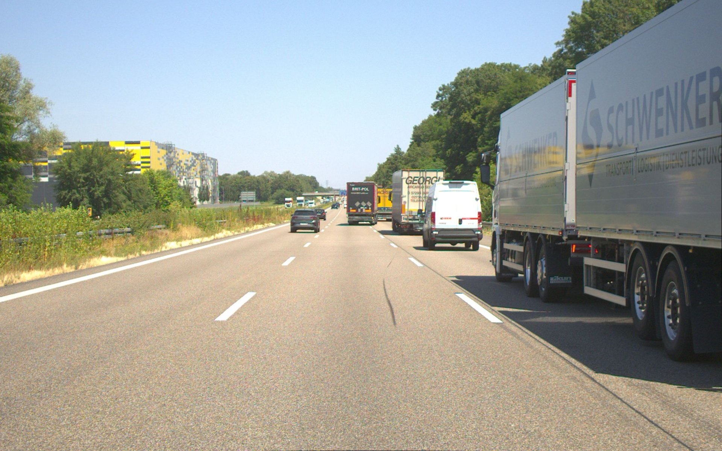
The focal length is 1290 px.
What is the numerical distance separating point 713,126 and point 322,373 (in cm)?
425

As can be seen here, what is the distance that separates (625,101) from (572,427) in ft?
23.9

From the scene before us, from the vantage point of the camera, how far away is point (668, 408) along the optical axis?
10.0m

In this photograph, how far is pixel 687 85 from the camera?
12768 millimetres

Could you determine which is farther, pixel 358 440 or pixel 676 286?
pixel 676 286

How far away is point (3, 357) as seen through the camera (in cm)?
1310

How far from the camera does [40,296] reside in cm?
2181

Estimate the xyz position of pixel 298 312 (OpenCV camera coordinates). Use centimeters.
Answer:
(-90, 134, 1912)

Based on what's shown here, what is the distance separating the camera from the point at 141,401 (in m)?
10.2

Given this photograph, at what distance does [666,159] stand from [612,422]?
472 cm

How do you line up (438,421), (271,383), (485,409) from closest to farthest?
(438,421), (485,409), (271,383)

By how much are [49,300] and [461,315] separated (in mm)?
6911

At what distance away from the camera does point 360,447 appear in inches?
326

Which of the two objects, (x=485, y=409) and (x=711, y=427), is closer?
(x=711, y=427)

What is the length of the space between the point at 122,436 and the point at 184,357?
4.47 metres

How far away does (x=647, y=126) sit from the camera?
14069mm

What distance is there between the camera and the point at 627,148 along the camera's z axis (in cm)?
1542

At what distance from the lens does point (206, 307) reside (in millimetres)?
19656

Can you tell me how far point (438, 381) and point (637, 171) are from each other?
4522 millimetres

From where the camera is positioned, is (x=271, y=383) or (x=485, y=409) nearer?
(x=485, y=409)

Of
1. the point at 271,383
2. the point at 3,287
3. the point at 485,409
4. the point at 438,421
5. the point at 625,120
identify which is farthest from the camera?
the point at 3,287

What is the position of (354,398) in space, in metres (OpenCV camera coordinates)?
(-0.04, 1.43, 10.42)

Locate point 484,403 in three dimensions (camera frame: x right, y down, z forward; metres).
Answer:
(1.00, 1.45, 10.28)
